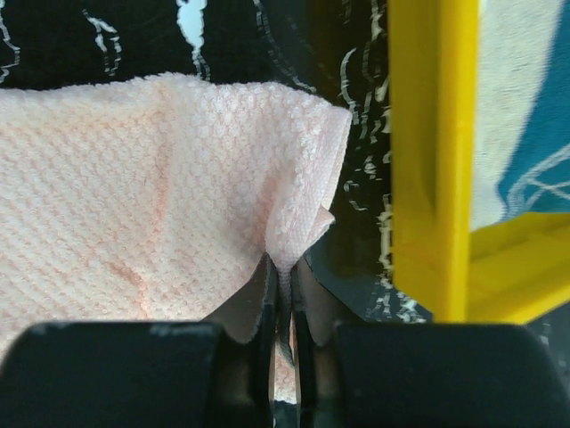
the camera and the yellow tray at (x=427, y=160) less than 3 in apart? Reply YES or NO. NO
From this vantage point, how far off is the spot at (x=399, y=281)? Around 23.5 cm
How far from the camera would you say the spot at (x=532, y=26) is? Around 16.7 cm
